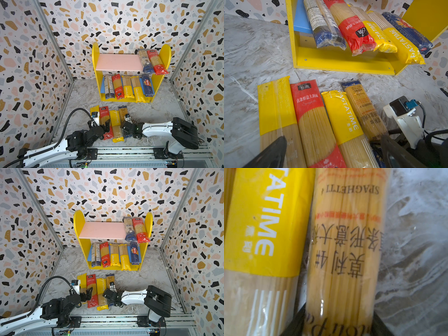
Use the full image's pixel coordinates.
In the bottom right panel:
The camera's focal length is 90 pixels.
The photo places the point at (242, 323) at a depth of 77 millimetres.
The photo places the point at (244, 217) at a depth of 85 millimetres.
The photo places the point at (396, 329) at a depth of 93 millimetres.
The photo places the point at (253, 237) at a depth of 82 millimetres.
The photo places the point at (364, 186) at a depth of 65 millimetres.
